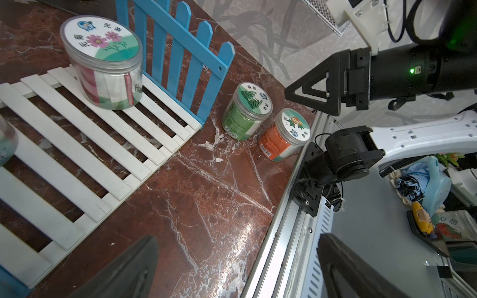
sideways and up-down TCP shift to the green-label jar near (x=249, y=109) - right by 2 centimetres and up by 1 centimetre
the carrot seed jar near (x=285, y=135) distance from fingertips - 27 centimetres
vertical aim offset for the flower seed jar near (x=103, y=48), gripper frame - up by 10 centimetres
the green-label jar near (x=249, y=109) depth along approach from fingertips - 25 centimetres
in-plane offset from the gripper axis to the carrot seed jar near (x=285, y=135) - right by 10 centimetres and down by 4 centimetres
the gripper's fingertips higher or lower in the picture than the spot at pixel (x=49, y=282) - higher
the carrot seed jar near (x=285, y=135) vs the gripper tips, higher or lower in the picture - higher
